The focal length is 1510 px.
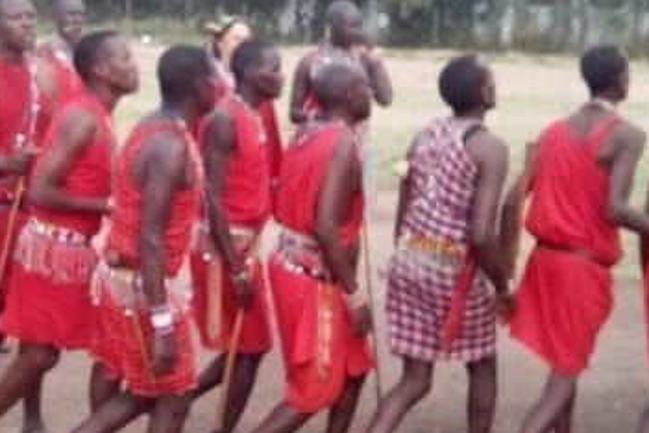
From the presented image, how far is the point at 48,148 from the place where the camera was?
5719 mm

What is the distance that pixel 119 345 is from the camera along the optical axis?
5.48m

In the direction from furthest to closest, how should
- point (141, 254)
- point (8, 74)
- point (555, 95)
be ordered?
point (555, 95) → point (8, 74) → point (141, 254)

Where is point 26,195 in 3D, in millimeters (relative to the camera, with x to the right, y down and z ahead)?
(-1216, -88, 6110)

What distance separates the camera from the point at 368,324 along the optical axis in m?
5.86

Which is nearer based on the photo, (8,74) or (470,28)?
(8,74)

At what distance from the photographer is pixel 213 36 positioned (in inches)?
288

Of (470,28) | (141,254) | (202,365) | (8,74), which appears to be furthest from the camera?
(470,28)

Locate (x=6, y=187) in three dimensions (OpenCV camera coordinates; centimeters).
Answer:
(-145, -13, 679)

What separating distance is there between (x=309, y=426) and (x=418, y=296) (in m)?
1.62

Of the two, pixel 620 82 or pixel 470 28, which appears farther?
pixel 470 28

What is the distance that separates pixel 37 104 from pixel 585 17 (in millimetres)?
33000

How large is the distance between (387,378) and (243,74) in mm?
2465

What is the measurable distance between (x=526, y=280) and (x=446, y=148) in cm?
72

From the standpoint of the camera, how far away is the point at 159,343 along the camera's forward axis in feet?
17.4

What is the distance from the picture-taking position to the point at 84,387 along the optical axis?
774 centimetres

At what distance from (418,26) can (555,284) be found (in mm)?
35185

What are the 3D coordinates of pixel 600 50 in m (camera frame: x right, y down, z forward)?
(1.08, -0.65, 6.04)

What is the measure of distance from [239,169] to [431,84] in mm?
22926

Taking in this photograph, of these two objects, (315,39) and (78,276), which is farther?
(315,39)

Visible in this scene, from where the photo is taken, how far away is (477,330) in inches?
234

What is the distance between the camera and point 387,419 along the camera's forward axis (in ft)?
19.4

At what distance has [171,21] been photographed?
4400 centimetres
